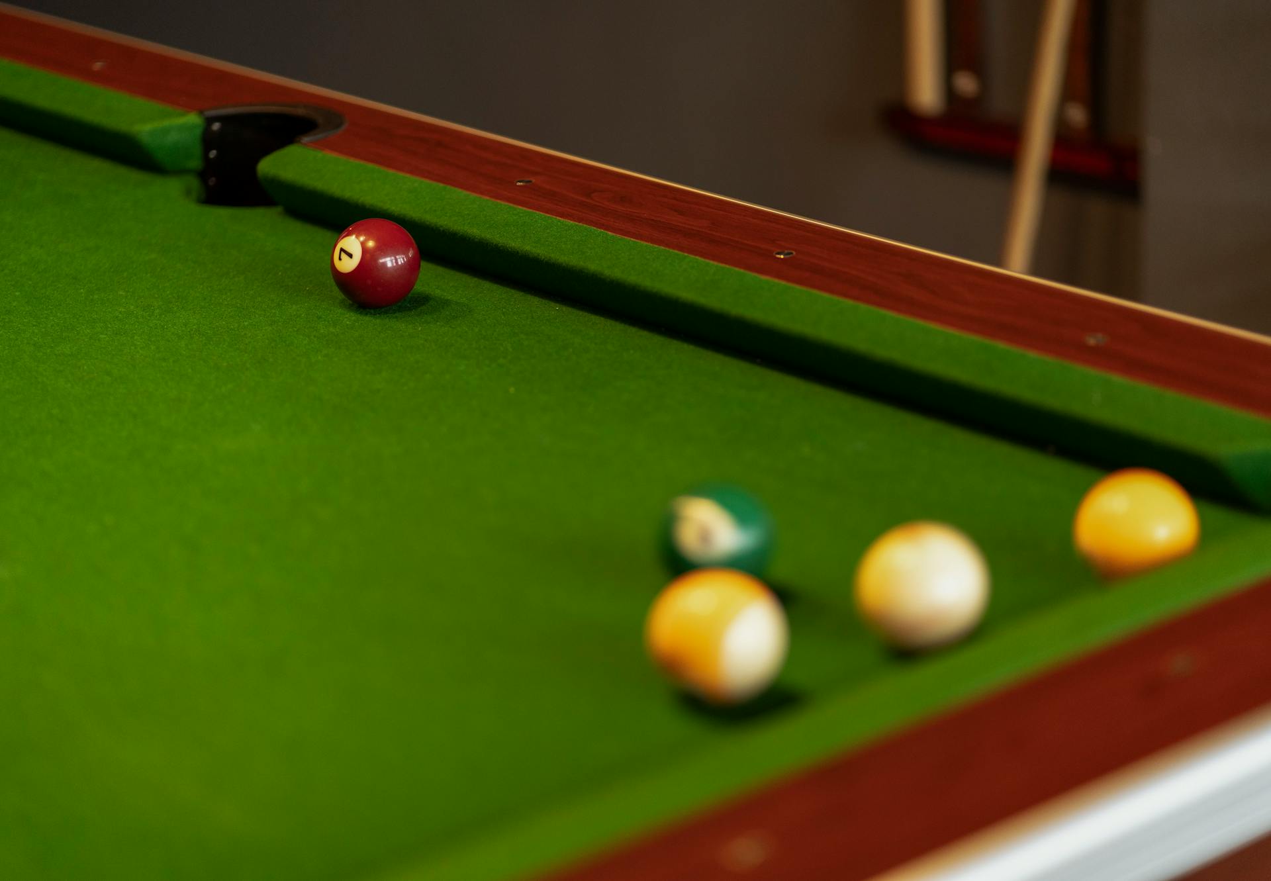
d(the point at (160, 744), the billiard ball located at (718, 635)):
0.230 m.
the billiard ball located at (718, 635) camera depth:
0.874 m.
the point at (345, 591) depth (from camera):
1.002 m.
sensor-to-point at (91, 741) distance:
0.905 m.
